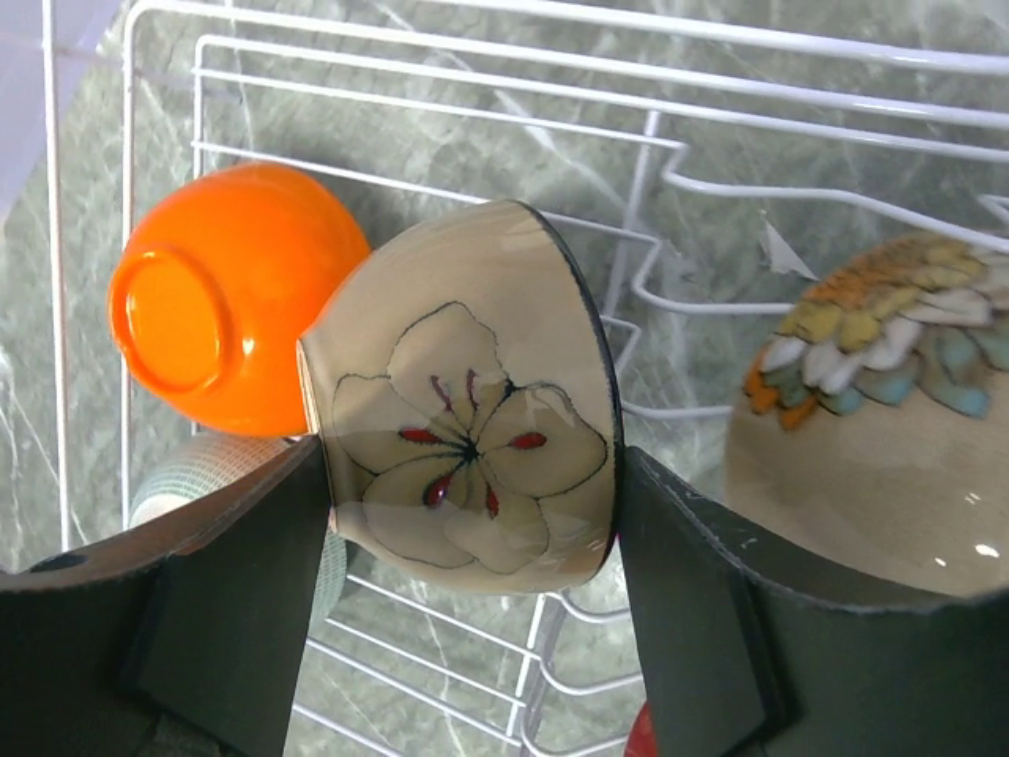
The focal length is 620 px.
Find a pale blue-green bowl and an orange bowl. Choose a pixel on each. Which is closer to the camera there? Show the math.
Pale blue-green bowl: at (205, 473), depth ≈ 26.6 cm
Orange bowl: at (221, 316), depth ≈ 21.1 cm
Compare the depths: 21.1 < 26.6
Answer: orange bowl
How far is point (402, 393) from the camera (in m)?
0.132
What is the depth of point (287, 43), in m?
0.265
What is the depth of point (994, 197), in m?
0.196
